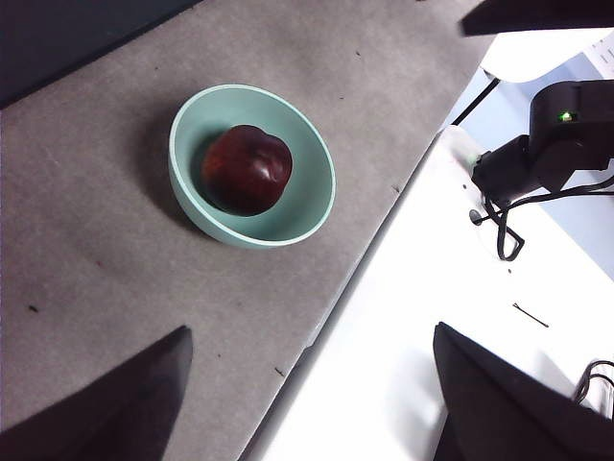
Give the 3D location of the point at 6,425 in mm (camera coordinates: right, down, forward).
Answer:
(-160, 101, 225)

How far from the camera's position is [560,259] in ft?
1.794

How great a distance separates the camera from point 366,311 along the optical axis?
0.369 m

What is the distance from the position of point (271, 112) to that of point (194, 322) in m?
0.165

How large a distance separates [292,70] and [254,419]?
1.014 feet

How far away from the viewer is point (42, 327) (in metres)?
0.248

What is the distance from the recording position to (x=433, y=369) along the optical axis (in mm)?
385

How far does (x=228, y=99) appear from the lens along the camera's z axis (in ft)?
1.052

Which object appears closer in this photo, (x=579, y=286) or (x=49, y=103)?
(x=49, y=103)

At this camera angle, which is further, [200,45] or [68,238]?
[200,45]

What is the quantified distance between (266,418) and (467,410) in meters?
0.229

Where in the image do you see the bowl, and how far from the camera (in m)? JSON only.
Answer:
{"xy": [307, 215], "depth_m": 0.321}

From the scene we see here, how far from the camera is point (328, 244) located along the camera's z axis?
373 millimetres

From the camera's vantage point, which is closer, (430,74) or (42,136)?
(42,136)

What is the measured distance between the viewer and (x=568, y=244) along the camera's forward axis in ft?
1.862

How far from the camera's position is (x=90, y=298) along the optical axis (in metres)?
0.266

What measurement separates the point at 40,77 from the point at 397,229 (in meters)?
0.309

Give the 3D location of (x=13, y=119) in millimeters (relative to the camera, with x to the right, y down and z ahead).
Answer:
(-190, -70, 276)

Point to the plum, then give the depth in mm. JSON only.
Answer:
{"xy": [247, 167], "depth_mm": 288}
